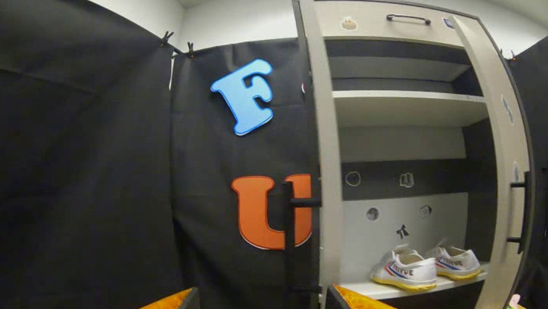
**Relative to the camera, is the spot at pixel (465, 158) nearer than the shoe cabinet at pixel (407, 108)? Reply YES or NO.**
NO

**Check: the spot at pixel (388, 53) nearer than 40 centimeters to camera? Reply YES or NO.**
NO

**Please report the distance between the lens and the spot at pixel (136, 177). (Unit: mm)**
764 millimeters

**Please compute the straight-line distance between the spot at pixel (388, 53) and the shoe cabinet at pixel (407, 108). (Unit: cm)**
16.1 centimeters

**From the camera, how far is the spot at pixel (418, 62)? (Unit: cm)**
54.3 centimeters

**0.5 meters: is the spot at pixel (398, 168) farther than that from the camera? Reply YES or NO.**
YES

